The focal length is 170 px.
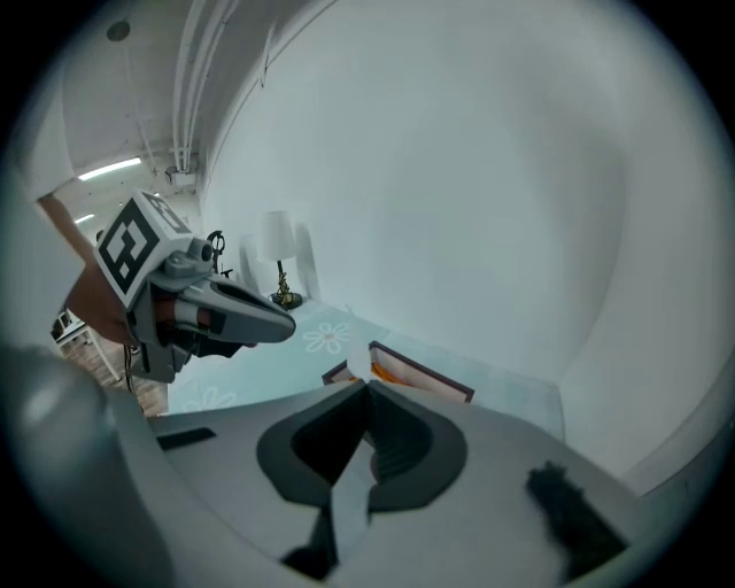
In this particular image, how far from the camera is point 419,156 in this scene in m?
0.315

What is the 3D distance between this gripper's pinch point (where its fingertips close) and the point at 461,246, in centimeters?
34.0

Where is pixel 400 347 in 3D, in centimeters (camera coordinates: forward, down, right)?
(45.0, 14.7, 8.6)

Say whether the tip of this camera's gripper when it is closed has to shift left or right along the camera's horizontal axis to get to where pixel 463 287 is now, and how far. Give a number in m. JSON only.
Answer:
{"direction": "right", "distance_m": 0.218}

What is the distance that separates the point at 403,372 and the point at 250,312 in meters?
0.266

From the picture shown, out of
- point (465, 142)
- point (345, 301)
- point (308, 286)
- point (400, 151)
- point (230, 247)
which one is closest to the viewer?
point (465, 142)

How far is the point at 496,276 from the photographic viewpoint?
1.006 feet

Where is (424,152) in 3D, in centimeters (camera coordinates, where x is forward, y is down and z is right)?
(30.5, -30.4, 12.1)

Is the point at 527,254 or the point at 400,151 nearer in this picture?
the point at 527,254

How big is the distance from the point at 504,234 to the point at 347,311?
1.697 feet

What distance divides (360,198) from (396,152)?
0.501 ft

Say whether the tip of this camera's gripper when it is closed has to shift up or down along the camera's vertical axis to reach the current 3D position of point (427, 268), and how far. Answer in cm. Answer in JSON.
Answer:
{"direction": "up", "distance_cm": 11.1}

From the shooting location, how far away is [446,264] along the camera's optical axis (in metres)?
0.366

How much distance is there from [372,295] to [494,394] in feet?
1.325

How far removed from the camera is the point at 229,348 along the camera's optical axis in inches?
6.18

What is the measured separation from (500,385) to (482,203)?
0.384 meters

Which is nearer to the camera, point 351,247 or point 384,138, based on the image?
point 384,138

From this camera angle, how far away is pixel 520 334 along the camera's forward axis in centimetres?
30.1

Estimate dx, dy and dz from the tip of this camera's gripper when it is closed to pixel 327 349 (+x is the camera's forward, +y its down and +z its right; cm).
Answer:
(34.1, 10.0, -10.2)

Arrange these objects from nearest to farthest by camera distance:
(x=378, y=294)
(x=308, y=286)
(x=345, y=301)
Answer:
(x=378, y=294), (x=345, y=301), (x=308, y=286)

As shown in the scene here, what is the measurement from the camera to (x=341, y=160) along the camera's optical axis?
430 millimetres

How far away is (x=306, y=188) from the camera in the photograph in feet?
1.818

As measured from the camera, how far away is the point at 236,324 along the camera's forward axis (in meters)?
0.119

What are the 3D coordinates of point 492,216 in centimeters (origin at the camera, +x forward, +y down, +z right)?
(27.8, -14.7, 23.9)

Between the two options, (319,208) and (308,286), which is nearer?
(319,208)

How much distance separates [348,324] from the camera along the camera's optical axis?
55.6 cm

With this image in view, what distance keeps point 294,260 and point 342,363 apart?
0.604m
